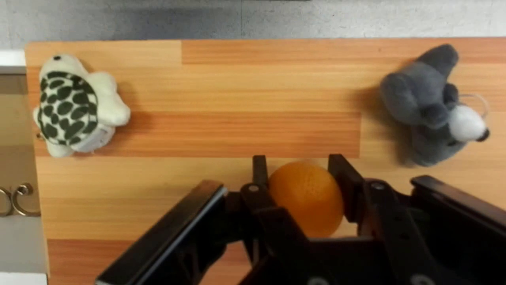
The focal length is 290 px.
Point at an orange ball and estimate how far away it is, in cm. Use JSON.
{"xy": [308, 197], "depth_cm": 14.5}
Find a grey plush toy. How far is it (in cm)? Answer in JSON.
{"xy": [418, 94], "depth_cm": 15.0}
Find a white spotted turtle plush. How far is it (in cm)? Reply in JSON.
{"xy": [69, 107], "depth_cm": 16.9}
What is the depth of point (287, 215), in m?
0.10
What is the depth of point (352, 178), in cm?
13.8
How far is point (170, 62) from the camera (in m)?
0.20
